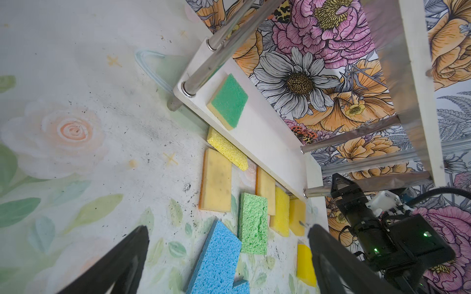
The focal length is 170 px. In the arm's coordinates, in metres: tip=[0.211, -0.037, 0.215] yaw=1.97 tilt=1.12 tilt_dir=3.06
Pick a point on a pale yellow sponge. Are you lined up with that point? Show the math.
Pale yellow sponge: at (216, 140)
Spot straight below the gripper: (123, 233)
Error right in the image ≈ 0.130 m
Error up in the image ≈ 0.166 m
Image right, in the arm's axes = (cos(yaw), sin(yaw)) = (cos(1.97), sin(1.97)) = (-0.389, 0.921)
Image up, in the arm's axes = (-sin(yaw), cos(yaw)) = (-0.921, -0.389)
Move = error right · image right + error up · image up = 0.130 · (-0.389, 0.921) + 0.166 · (-0.921, -0.389) = (-0.203, 0.055) m
New position = tip + move = (0.211, -0.037) + (-0.203, 0.055) = (0.008, 0.018) m
Distance to move = √((-0.203)² + 0.055²) = 0.210 m
Lined up (within 0.02 m)? 0.210 ≥ 0.02, so no
